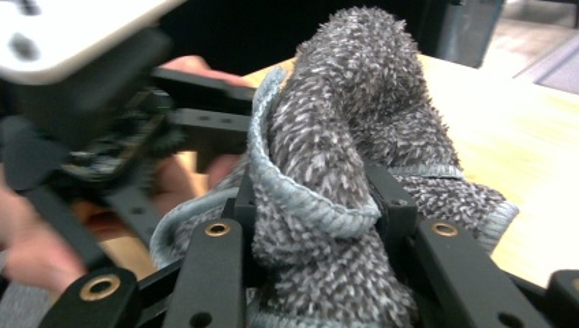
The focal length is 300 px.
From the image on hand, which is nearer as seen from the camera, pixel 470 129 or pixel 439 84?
pixel 470 129

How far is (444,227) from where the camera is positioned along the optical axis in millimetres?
70

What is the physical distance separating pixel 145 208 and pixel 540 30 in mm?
2961

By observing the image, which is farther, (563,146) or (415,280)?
(563,146)

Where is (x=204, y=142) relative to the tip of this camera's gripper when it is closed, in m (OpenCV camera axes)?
(-0.047, -0.016, 0.023)

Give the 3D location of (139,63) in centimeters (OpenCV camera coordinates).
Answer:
(-4.4, -3.0, 8.8)

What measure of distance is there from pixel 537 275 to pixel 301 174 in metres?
0.234

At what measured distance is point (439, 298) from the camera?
5.6 cm

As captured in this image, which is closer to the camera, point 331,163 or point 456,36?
point 331,163

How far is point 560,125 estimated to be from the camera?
34.0cm

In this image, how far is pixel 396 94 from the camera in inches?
3.80

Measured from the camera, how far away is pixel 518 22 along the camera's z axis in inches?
91.87

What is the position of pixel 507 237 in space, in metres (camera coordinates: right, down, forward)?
(0.173, 0.058, 0.233)

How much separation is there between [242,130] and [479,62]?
1894 mm

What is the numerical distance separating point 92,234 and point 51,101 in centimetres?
4.3

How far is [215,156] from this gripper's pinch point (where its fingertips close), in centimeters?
5.5

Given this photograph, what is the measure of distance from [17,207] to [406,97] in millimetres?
137

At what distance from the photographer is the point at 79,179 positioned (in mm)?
100

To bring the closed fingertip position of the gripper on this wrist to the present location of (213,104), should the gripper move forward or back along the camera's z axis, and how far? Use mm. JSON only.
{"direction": "forward", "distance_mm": 29}

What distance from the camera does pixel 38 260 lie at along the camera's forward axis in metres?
0.096

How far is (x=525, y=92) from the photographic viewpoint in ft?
1.316

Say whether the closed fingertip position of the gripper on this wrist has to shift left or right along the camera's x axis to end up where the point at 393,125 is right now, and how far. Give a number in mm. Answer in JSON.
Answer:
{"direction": "right", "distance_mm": 27}

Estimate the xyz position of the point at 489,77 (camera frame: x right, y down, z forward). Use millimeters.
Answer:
(300, -129, 440)

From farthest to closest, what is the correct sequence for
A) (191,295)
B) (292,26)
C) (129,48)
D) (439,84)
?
(292,26) > (439,84) > (129,48) > (191,295)

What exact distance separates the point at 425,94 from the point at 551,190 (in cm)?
25.4

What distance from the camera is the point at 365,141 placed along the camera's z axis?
0.098 m

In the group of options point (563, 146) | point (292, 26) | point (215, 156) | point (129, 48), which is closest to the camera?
point (129, 48)
